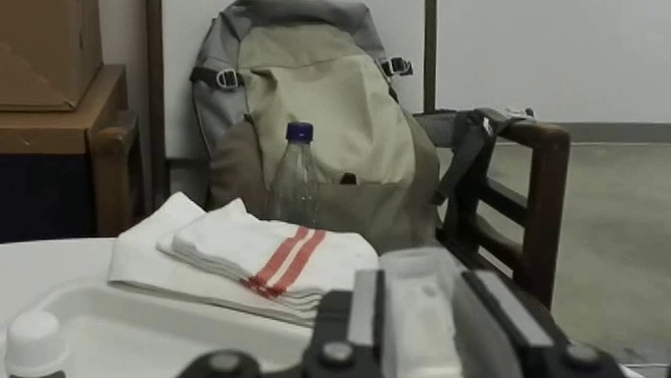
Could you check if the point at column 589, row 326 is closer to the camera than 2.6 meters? yes
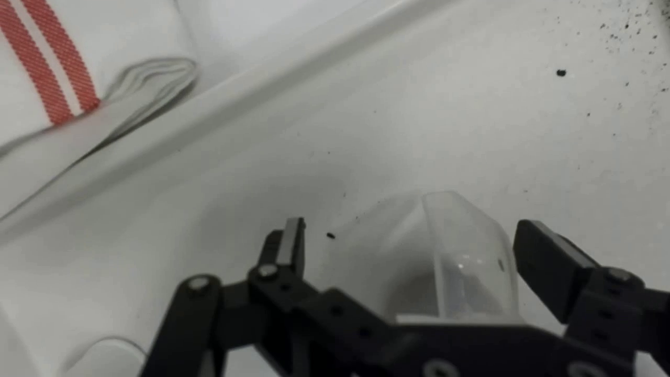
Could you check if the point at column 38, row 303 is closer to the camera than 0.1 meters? no
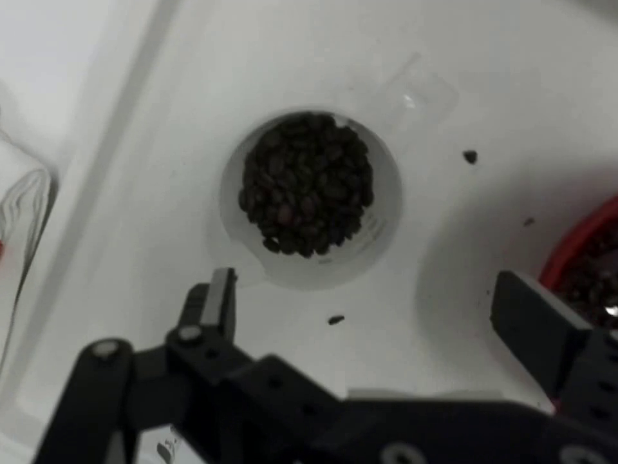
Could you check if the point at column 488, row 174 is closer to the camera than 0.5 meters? yes
